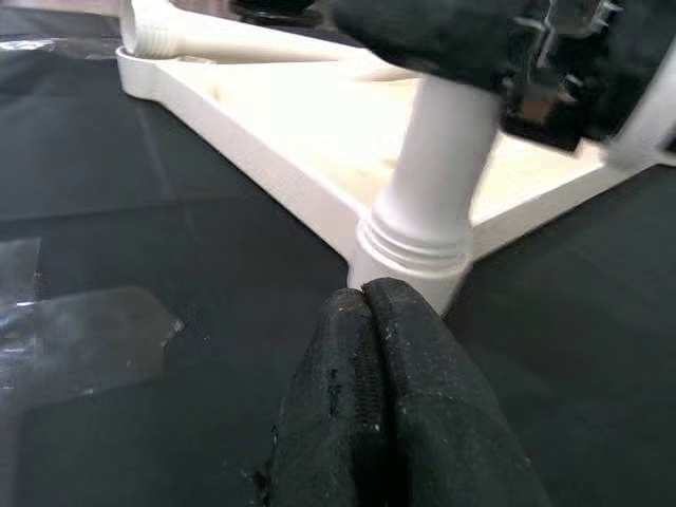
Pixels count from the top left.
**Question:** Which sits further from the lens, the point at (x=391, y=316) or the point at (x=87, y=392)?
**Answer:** The point at (x=87, y=392) sits farther back.

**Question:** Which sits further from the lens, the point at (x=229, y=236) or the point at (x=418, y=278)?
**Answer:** The point at (x=229, y=236) sits farther back.

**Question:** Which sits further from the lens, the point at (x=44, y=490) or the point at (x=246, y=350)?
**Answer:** The point at (x=246, y=350) sits farther back.

